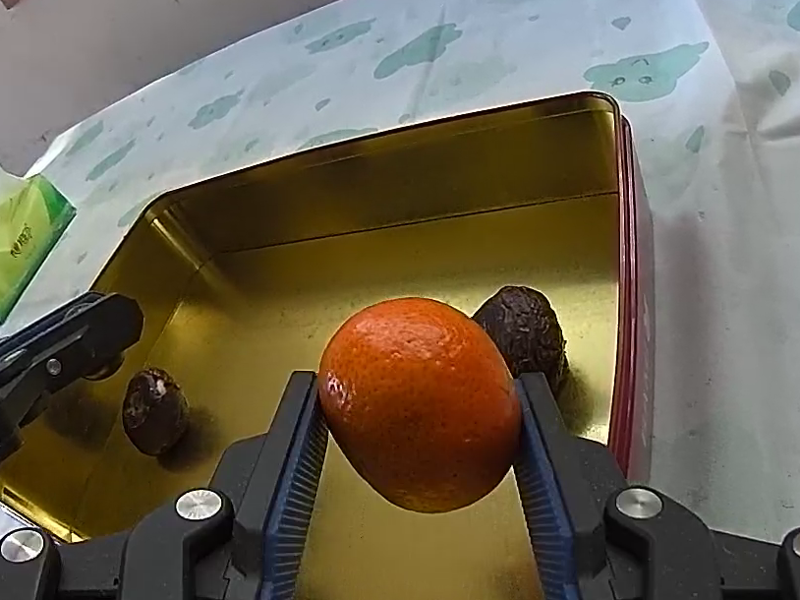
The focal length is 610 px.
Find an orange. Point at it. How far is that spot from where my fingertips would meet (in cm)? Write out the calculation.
Where the fingertips would meet: at (421, 402), depth ~ 12.9 cm
Orange: at (417, 385), depth ~ 9.8 cm
Ahead = object depth - fingertip depth = 9.8 - 12.9 = -3.1 cm
Right of the fingertips ~ -0.1 cm
Down from the fingertips ~ -1.2 cm
Total distance = sqrt(ahead**2 + right**2 + down**2) = sqrt((-3.1)**2 + (-0.1)**2 + (-1.2)**2) = 3.3 cm
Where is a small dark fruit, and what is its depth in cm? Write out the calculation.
Location: (520, 323)
Edges: (498, 291), (561, 381)
Apparent size = sqrt((561 - 498)**2 + (381 - 291)**2) = 110 px
Physical size ~ 3.2 cm
Depth = focal length * physical size / apparent size = 610 * 3.2 / 110 = 17.7 cm
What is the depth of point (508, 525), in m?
0.155
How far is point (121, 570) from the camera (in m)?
0.063
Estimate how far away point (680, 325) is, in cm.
17.2
